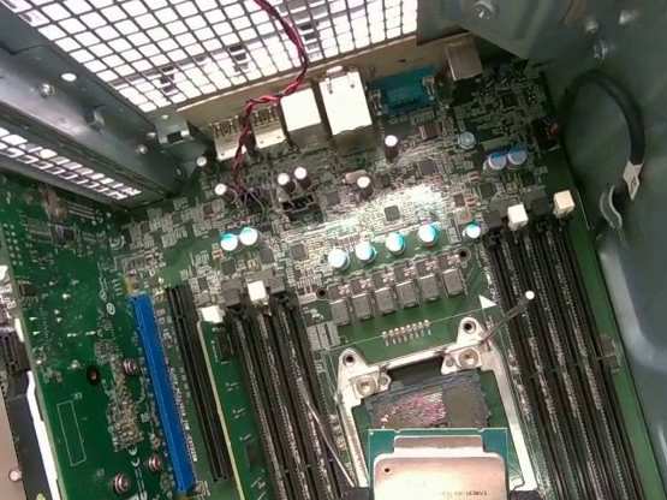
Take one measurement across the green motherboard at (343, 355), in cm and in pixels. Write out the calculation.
Physical size ≈ 21.8 cm
Opposite edges: (45, 431), (604, 290)
Size in the image = √((604 - 45)² + (431 - 290)²) = 577 px
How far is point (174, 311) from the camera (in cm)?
21.2
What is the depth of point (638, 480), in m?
0.20
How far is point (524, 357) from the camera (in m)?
0.21
